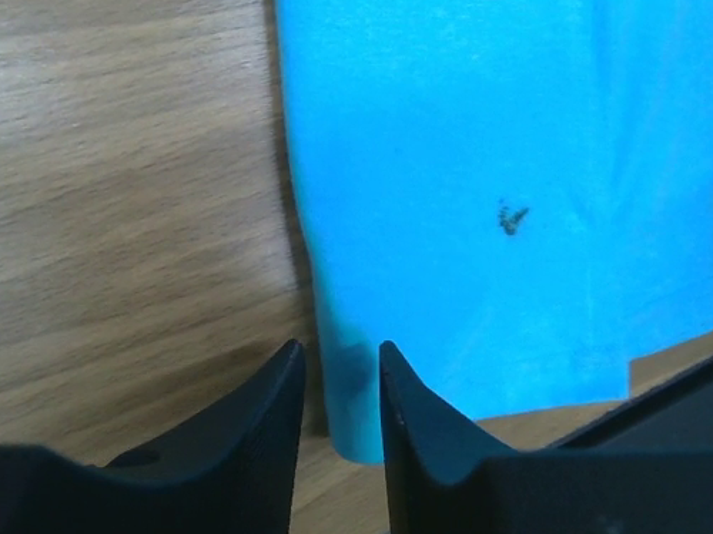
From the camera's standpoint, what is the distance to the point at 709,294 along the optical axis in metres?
0.22

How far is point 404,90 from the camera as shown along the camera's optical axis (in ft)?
0.52

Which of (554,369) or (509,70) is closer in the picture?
(509,70)

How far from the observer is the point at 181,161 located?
0.14 m

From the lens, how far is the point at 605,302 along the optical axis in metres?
0.20

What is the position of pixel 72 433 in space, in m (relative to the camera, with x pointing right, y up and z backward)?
(-0.072, -0.042, -0.139)

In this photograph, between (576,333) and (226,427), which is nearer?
(226,427)

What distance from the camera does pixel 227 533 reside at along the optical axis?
0.07 metres

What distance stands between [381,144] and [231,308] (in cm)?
6.1

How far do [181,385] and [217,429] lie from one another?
0.07 metres

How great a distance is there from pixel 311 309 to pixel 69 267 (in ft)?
0.21

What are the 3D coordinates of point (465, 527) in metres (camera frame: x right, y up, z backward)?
(0.008, -0.019, -0.040)

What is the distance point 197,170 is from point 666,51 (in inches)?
6.54

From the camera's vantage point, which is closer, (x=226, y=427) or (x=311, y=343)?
(x=226, y=427)

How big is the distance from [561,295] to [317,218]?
9.3 cm

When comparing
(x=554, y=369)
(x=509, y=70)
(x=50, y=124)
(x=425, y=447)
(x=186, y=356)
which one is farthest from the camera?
(x=554, y=369)

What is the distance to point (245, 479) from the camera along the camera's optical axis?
75 mm

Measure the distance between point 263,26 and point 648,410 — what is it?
209 millimetres

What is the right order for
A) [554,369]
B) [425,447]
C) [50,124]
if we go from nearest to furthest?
[425,447], [50,124], [554,369]

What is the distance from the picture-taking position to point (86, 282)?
0.445ft

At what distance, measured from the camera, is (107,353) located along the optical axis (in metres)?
0.14

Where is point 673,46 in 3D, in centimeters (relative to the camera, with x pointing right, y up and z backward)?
(11.2, 7.8, -19.6)

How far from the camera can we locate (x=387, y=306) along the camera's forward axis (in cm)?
16.4
